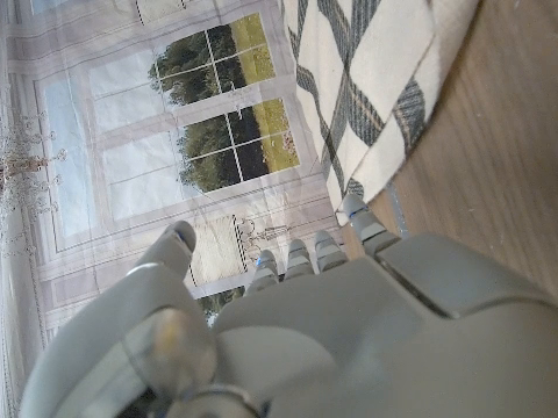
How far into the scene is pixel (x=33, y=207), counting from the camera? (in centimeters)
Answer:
Approx. 53.6cm.
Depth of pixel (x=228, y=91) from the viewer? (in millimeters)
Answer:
Approx. 570mm.
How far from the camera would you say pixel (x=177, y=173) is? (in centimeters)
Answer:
Approx. 54.2cm.
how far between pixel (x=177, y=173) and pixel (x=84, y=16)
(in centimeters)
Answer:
Approx. 44.8cm.
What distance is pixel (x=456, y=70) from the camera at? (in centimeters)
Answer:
Approx. 15.5cm.
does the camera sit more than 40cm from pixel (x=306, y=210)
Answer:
Yep.
